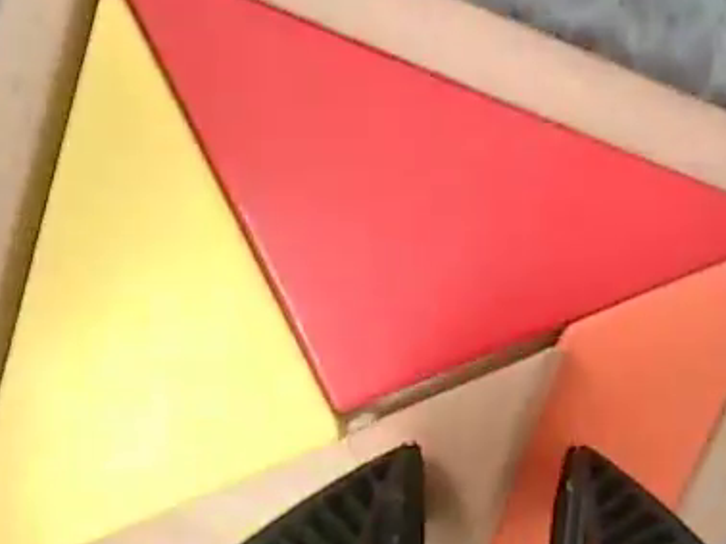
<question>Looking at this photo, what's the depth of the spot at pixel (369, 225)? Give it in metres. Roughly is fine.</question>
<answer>0.12 metres</answer>
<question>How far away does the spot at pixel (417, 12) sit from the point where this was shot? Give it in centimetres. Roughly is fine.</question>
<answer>12 centimetres</answer>
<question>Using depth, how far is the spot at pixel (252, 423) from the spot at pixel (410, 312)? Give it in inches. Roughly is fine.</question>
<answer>1 inch</answer>
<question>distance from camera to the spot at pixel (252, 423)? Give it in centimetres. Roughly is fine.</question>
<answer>13 centimetres</answer>
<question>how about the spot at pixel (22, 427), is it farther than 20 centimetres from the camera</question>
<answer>no</answer>
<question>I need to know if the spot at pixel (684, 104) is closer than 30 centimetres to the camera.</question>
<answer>yes</answer>
